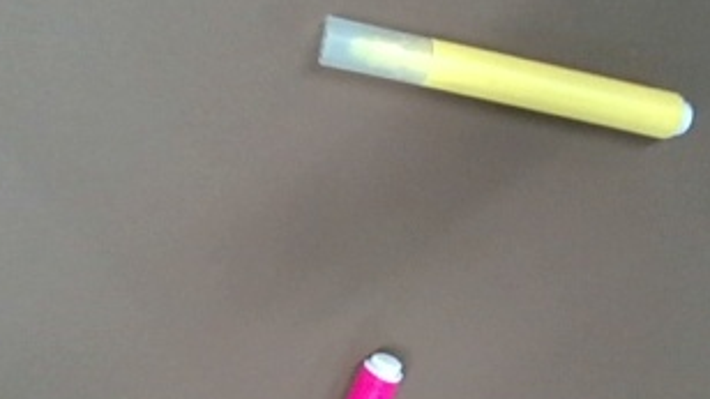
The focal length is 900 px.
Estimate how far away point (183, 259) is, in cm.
31.0
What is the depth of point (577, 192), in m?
0.327
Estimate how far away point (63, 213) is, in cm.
29.7
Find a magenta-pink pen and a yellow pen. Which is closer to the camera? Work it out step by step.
Magenta-pink pen: at (372, 395), depth ≈ 33.4 cm
Yellow pen: at (473, 72), depth ≈ 29.7 cm
Compare the depths: 29.7 < 33.4
Closer to the camera: yellow pen
